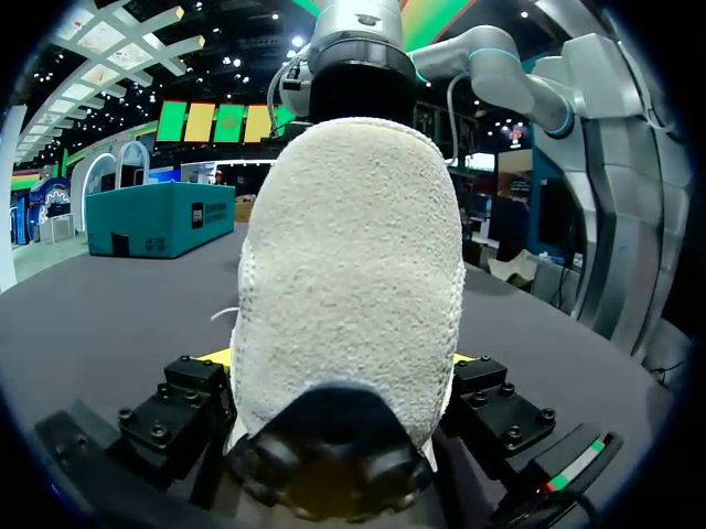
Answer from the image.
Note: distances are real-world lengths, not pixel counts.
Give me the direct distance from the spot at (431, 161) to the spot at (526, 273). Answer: 7.5 feet
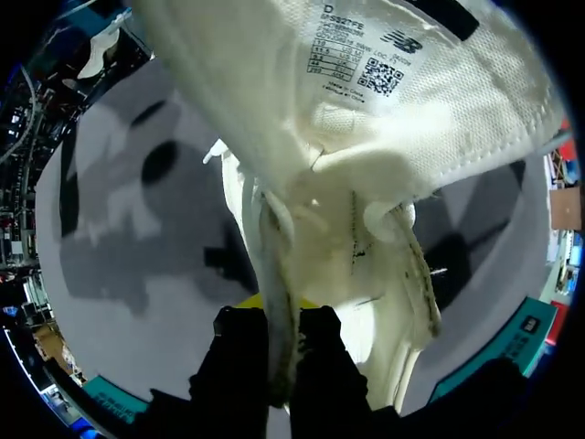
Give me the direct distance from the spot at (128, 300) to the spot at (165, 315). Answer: 0.2 feet
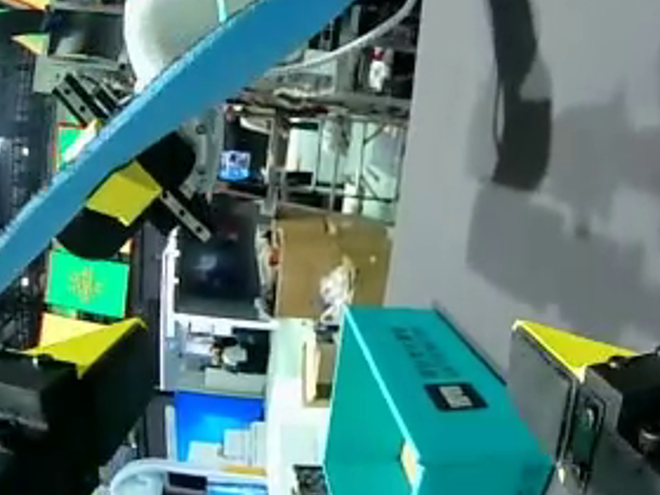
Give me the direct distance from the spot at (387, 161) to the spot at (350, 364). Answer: 10.4 feet
